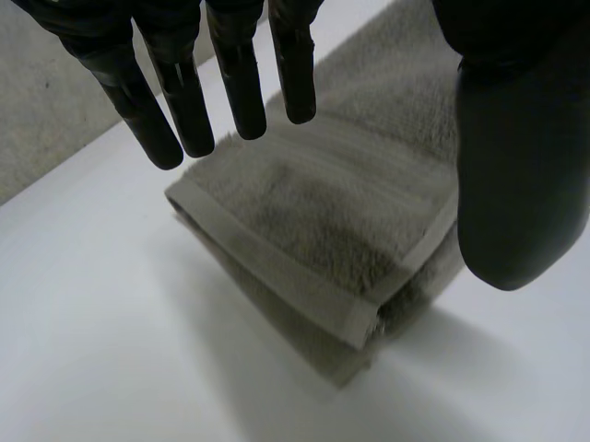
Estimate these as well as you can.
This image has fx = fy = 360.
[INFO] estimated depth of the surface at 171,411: 18.3 cm
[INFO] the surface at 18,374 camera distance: 22.4 cm
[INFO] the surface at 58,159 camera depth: 58.2 cm
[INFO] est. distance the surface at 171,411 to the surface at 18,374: 11.7 cm
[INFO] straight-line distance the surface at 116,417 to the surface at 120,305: 7.3 cm
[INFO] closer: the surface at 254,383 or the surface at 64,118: the surface at 254,383
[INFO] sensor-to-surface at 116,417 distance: 18.8 cm
